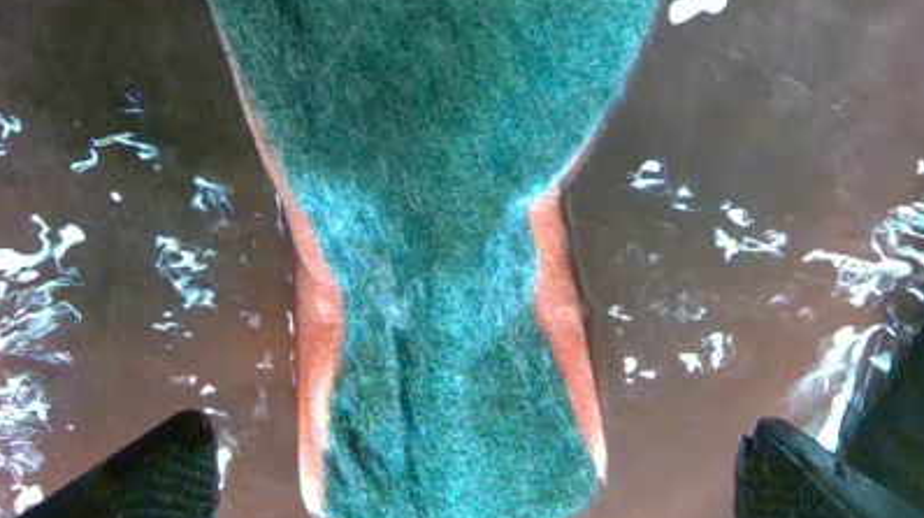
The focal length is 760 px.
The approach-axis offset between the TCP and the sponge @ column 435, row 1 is 20 mm.
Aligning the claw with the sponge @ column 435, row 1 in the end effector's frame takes 5 mm to the left and 52 mm up.
